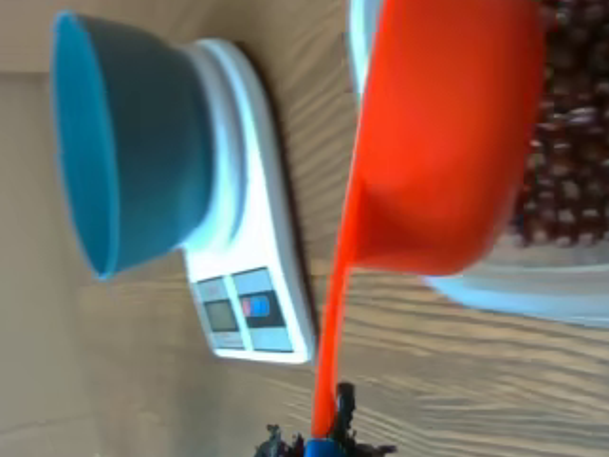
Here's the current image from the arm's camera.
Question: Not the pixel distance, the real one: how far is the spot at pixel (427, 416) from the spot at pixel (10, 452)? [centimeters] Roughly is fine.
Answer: Straight-line distance, the spot at pixel (427, 416) to the spot at pixel (10, 452): 102 centimeters.

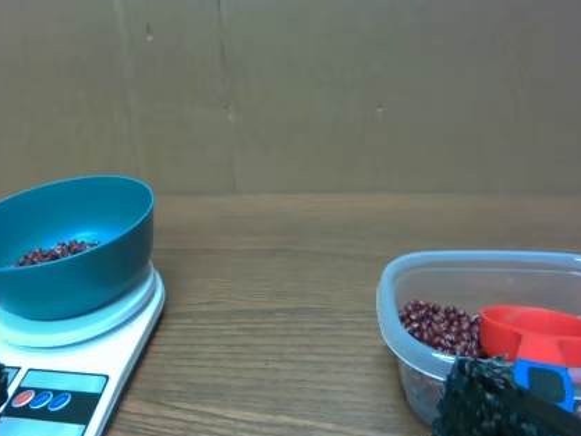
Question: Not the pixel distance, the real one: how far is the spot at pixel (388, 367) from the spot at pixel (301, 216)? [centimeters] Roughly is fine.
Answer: Straight-line distance, the spot at pixel (388, 367) to the spot at pixel (301, 216): 26 centimeters.

